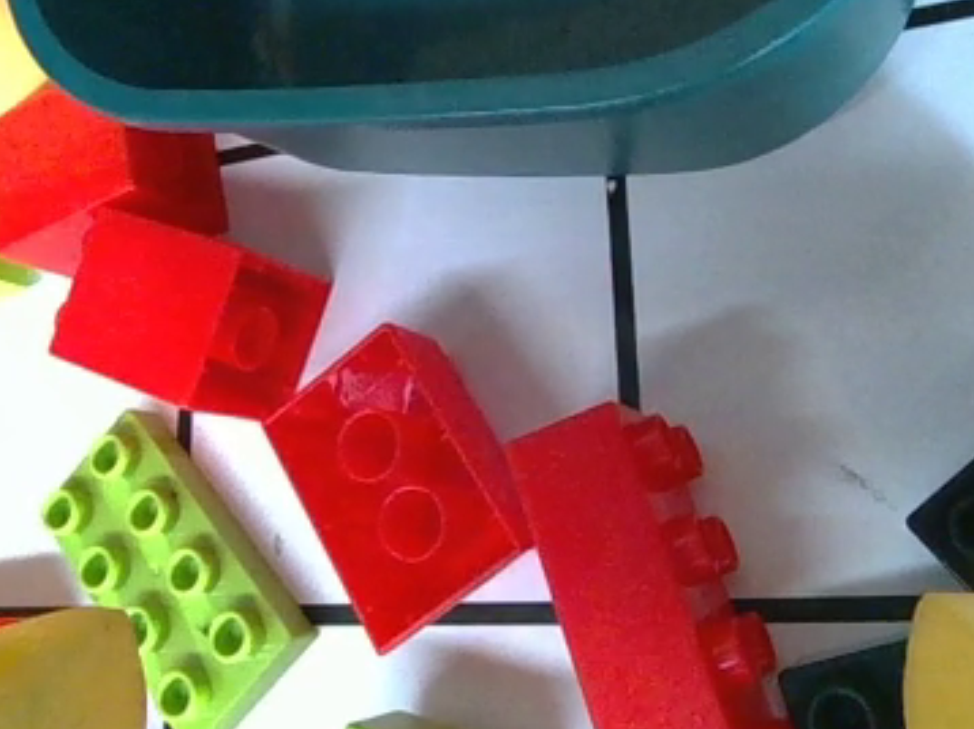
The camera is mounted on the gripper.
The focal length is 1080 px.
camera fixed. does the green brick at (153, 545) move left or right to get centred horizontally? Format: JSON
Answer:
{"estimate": "right"}
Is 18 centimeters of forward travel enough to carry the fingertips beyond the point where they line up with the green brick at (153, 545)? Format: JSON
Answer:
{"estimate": true}
